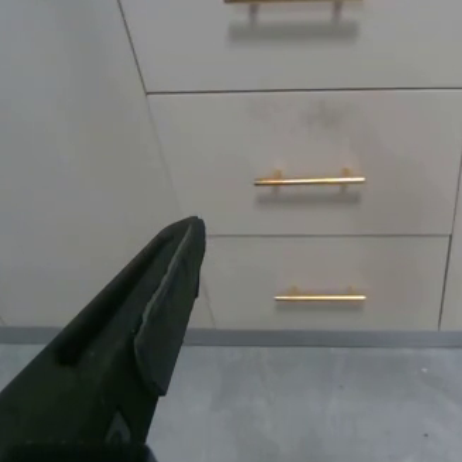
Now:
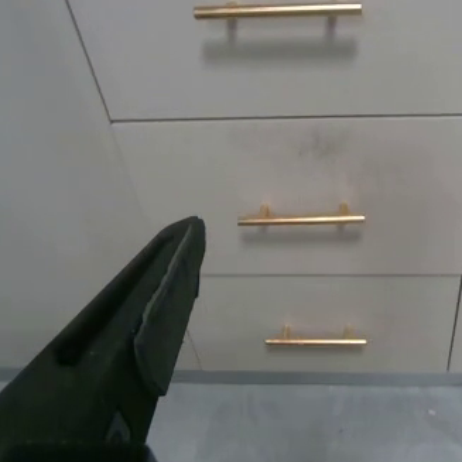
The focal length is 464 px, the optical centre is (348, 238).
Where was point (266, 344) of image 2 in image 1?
[275, 300]
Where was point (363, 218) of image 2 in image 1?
[363, 179]
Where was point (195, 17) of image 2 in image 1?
[224, 1]
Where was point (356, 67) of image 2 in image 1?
[357, 45]
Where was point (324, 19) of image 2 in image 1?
[331, 3]
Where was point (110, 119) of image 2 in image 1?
[146, 91]
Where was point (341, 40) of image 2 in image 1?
[345, 22]
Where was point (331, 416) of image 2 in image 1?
[333, 371]
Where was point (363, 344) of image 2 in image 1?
[363, 299]
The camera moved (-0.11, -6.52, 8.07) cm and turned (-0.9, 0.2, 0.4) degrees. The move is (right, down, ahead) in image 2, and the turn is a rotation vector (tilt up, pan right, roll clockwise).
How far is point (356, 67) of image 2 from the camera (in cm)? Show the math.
Same point in image 1: (357, 45)
Lens distortion: small
With the camera's turn undone = (357, 45) rotated by (0.9, -0.2, -0.4) degrees = (354, 36)
Parallax in y = 36 − 67 = -31 px
Pixels from centre = 36 − 238 = -202 px
Depth = (focal length × move down − pixels from centre × move ahead) ÷ parallax = (464 × (-6.52) − (-202) × 8.07) ÷ (-31) = (-3025.28 − (-1630.14)) ÷ (-31) = -1395.14 ÷ (-31) = 45.0 cm
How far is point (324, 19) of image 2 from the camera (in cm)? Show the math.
Same point in image 1: (331, 3)
Lens distortion: small
With the camera's turn undone = (331, 3) rotated by (0.9, -0.2, -0.4) degrees = (328, -6)
Parallax in y = -6 − 19 = -25 px
Pixels from centre = -6 − 238 = -244 px
Depth = (focal length × move down − pixels from centre × move ahead) ÷ parallax = (464 × (-6.52) − (-244) × 8.07) ÷ (-25) = (-3025.28 − (-1969.08)) ÷ (-25) = -1056.2 ÷ (-25) = 42.2 cm
